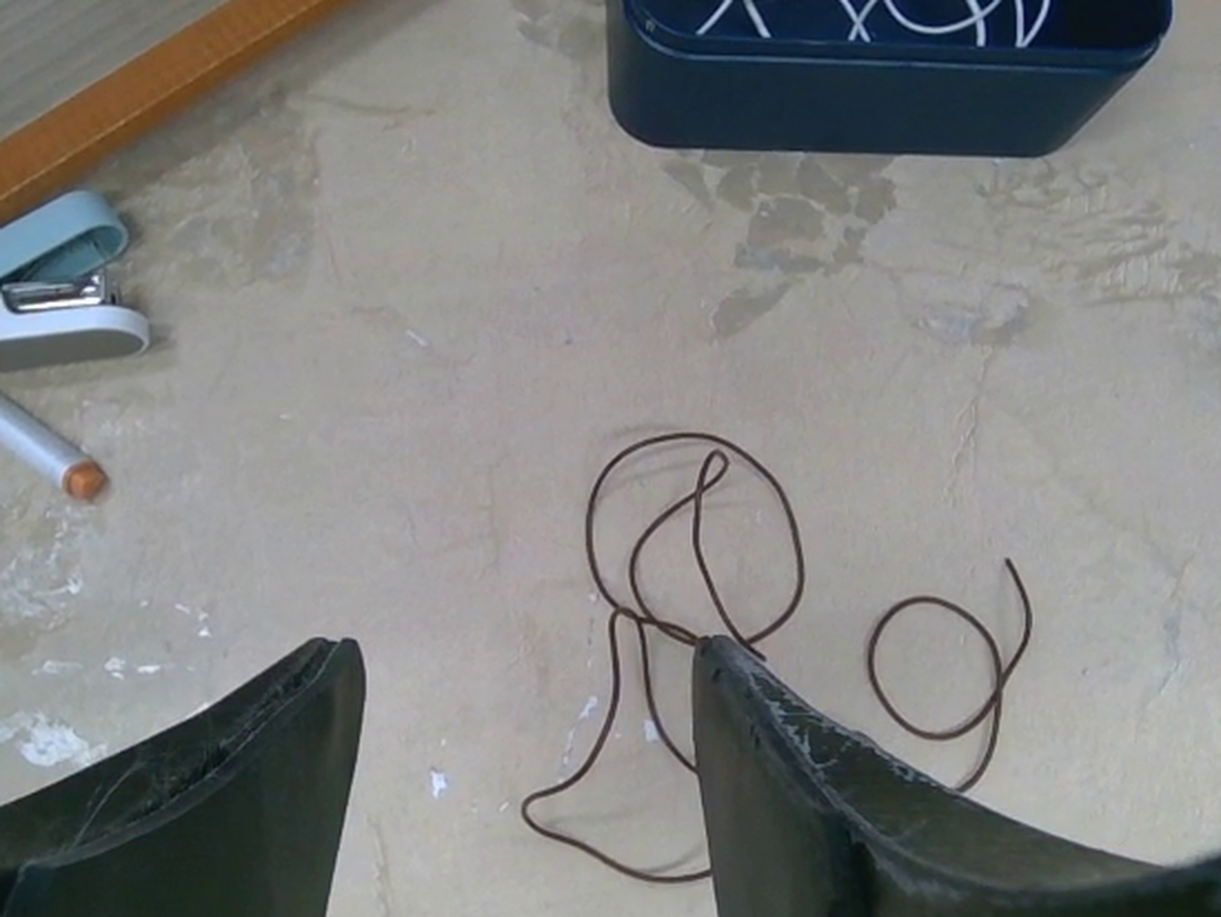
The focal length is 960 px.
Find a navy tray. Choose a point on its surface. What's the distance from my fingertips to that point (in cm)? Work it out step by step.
Where the fingertips would meet: at (523, 659), depth: about 14.8 cm
Navy tray: at (909, 94), depth: about 32.5 cm
Forward = object depth - fingertip depth = 32.5 - 14.8 = 17.7 cm
Right of the fingertips: about 12.3 cm
Down from the fingertips: about -16.3 cm
Total distance = sqrt(forward^2 + right^2 + down^2) = sqrt(17.7^2 + 12.3^2 + (-16.3)^2) = 27.0 cm
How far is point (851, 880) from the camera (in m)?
0.068
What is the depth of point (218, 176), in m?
0.344
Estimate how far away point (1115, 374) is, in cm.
35.0
